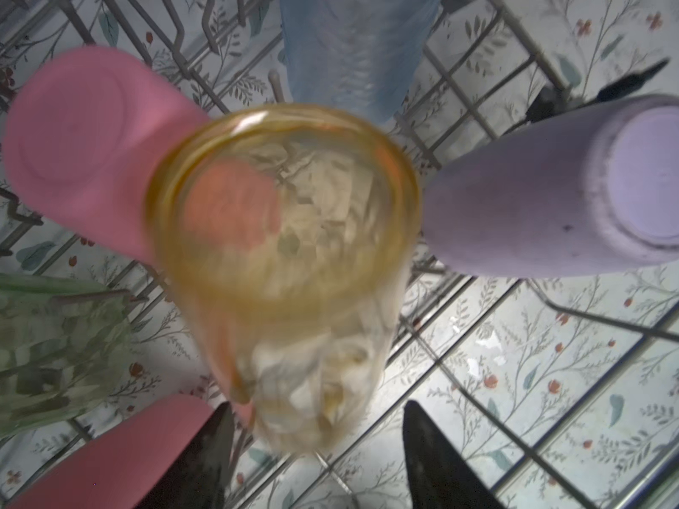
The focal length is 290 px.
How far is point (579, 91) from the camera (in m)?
0.24
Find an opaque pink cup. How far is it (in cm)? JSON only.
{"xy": [100, 117], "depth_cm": 9.3}
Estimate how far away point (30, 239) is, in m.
0.23
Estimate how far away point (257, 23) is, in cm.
23.3
